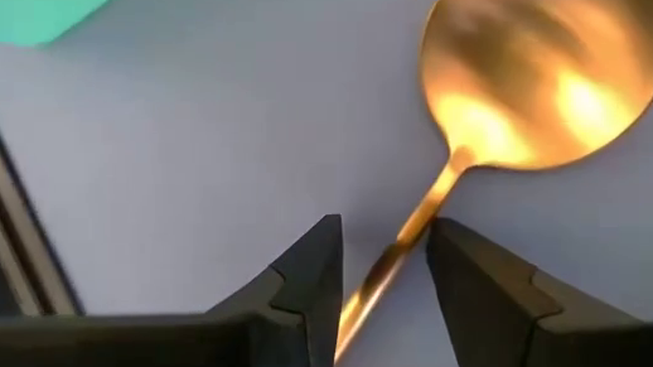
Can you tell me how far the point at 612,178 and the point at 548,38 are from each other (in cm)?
3.7

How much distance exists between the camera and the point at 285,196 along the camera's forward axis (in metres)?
0.124

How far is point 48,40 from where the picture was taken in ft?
0.486

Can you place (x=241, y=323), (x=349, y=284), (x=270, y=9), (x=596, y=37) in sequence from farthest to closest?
(x=270, y=9) → (x=596, y=37) → (x=349, y=284) → (x=241, y=323)

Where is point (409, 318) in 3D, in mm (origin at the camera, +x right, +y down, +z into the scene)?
(23, 37, 114)

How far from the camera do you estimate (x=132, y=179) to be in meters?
0.142

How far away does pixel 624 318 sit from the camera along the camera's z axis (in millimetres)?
56

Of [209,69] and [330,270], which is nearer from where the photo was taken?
[330,270]

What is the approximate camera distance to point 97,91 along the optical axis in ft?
0.475

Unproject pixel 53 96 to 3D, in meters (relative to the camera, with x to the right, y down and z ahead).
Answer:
(-0.097, -0.031, 0.152)

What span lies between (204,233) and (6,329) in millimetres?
97

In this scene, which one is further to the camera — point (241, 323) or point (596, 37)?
point (596, 37)

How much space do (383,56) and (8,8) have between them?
4.55 inches

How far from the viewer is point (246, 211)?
12.9 centimetres

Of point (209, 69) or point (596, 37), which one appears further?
point (209, 69)

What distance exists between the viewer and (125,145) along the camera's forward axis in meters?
0.142

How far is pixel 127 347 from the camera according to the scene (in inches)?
1.45

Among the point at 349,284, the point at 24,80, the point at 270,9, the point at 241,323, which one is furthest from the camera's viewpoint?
the point at 24,80

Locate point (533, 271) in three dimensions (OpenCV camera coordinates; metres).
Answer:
(0.036, 0.016, 0.070)

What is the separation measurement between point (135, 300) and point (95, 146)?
0.055 m

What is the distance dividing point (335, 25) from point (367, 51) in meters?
0.012

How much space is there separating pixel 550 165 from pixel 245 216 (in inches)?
3.43

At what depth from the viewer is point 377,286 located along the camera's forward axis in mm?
111
